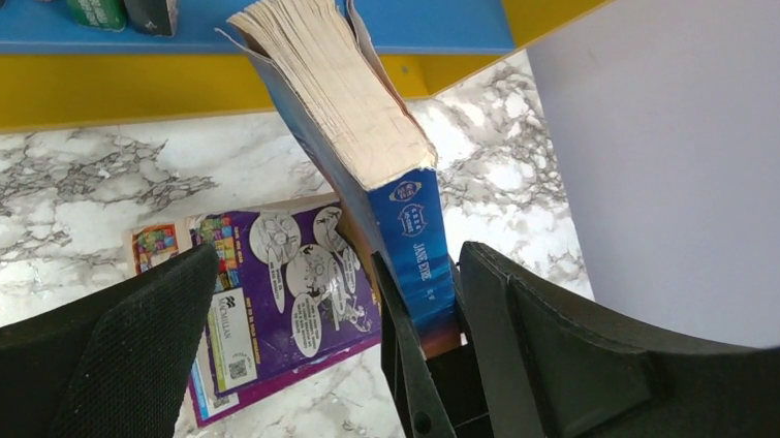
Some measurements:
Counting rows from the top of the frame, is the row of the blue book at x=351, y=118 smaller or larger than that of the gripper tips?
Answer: Smaller.
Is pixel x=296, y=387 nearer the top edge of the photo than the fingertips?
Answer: No.
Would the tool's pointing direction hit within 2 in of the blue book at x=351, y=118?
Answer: Yes.
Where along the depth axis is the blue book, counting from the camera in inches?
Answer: 6.0 in.
